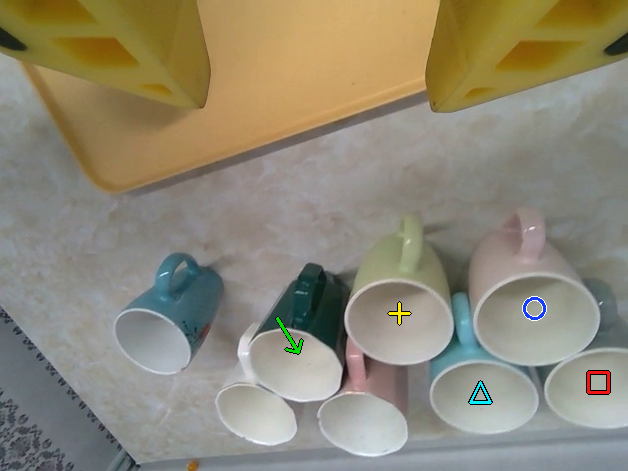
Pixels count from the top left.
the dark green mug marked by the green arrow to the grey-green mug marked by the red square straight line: 24.9 cm
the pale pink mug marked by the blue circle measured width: 7.9 cm
